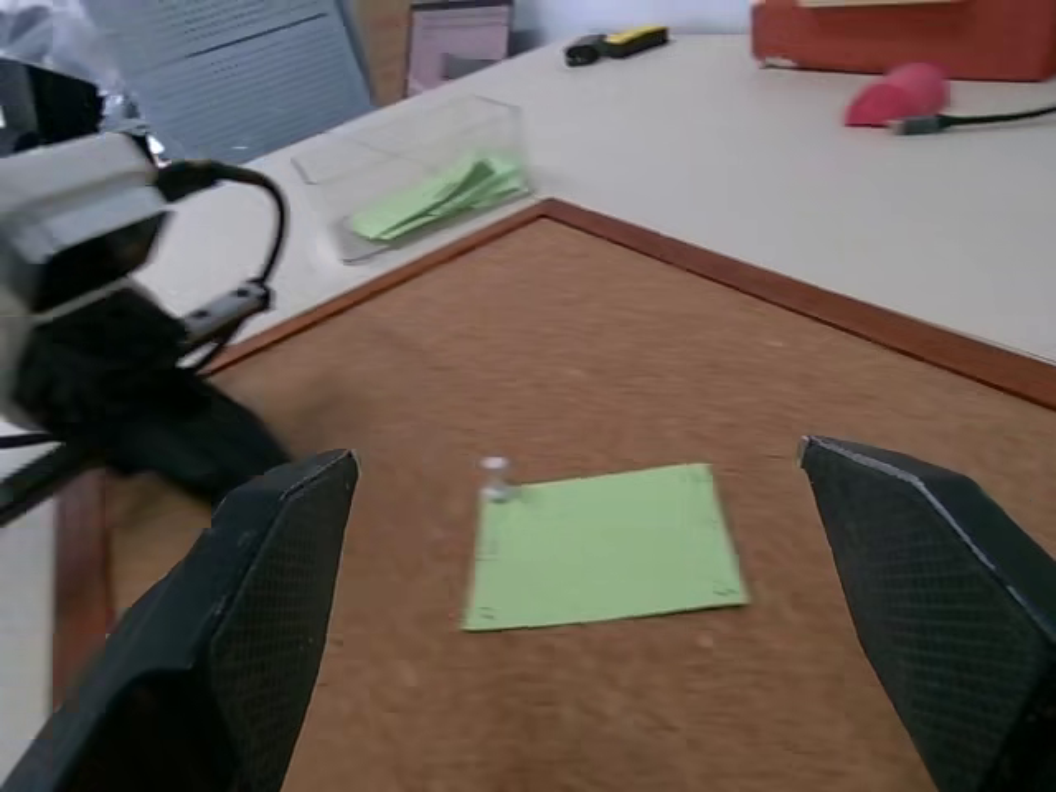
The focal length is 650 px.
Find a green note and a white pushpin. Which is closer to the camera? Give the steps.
Green note: at (617, 545), depth ≈ 18.3 cm
White pushpin: at (497, 490), depth ≈ 20.5 cm
Depths: 18.3 < 20.5
Answer: green note
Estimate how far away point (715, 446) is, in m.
0.205
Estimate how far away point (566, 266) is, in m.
0.324
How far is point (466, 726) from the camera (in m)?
0.152
